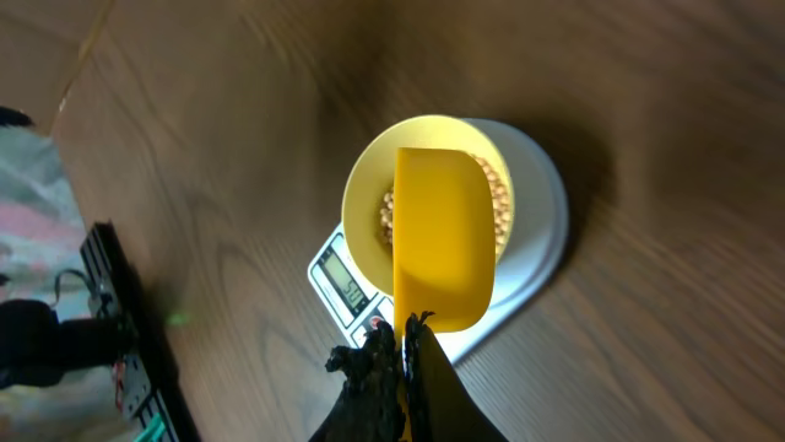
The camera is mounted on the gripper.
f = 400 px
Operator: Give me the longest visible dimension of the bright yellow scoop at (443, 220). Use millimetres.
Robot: 54 mm
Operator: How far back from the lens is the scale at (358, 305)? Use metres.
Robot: 0.341 m
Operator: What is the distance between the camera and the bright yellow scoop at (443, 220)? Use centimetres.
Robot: 11.1 cm
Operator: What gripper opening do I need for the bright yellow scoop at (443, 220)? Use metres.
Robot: 0.029 m
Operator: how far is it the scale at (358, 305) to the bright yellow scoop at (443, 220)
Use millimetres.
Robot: 244 mm
